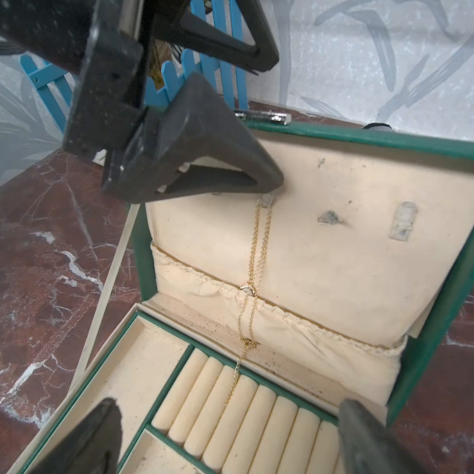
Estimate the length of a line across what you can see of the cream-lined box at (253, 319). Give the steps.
True size ≈ 23.2 cm
Edge pixels: (135, 254), (404, 402)
Size in the image = √((404 - 135)² + (402 - 254)²) = 307 px
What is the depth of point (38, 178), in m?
0.548
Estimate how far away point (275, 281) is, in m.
0.205
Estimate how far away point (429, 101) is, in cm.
45.5
